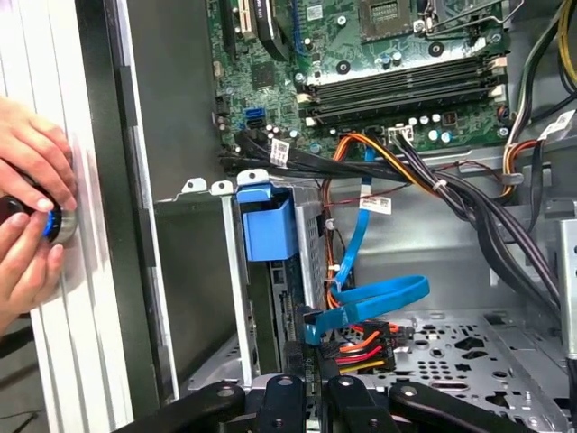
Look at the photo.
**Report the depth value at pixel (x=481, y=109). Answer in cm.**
28.3

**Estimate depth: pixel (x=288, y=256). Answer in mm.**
187

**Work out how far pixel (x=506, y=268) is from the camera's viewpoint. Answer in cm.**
19.3

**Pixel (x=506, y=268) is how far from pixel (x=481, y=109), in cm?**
15.1

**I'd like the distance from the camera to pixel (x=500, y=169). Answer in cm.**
28.8

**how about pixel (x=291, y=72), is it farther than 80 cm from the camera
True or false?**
False

